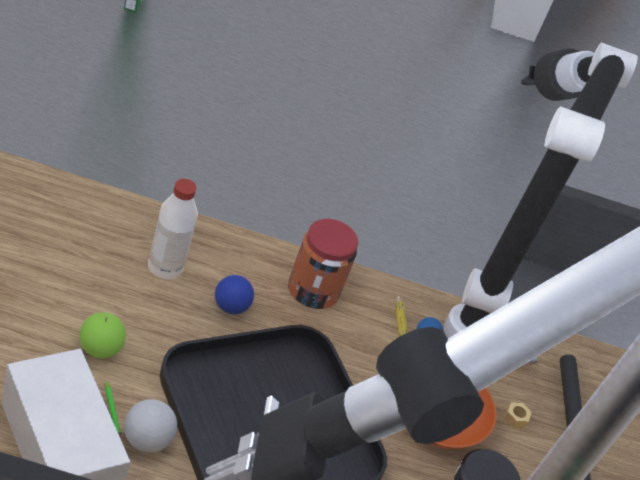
(1) which one is more distant the ball near column 234, row 294 or the surface at column 214, row 478
Return JSON.
Solution: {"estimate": "ball near column 234, row 294"}
(2) How far is the nut near column 519, row 411 from where the picture was taken, in feet? Return JSON.
Solution: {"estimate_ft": 5.9}
(3) Quick one: depth of the surface at column 616, row 319, in feet? Return JSON.
Solution: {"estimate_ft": 10.7}
(4) What's the range from the camera to the jar near column 323, row 263, in feet? Return JSON.
Solution: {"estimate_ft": 5.8}
(5) how much farther is the surface at column 465, row 184 compared to the surface at column 189, row 418
Measure in feet. Return JSON.
Solution: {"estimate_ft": 6.0}
